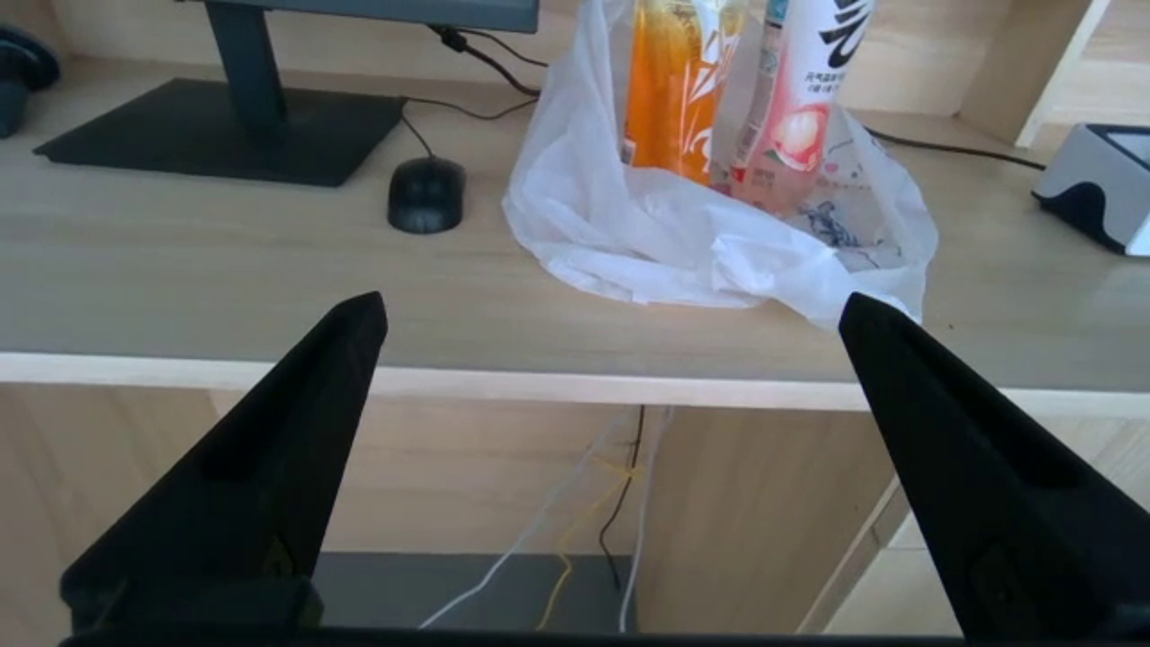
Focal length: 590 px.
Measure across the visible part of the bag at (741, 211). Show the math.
Physical size ≈ 28.6 cm
Endpoints: (536, 109), (920, 301)
Apparent size = √((920 - 536)² + (301 - 109)²) = 429 px
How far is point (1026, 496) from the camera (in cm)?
7.7
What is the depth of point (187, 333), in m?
0.299
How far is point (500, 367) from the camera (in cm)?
29.5
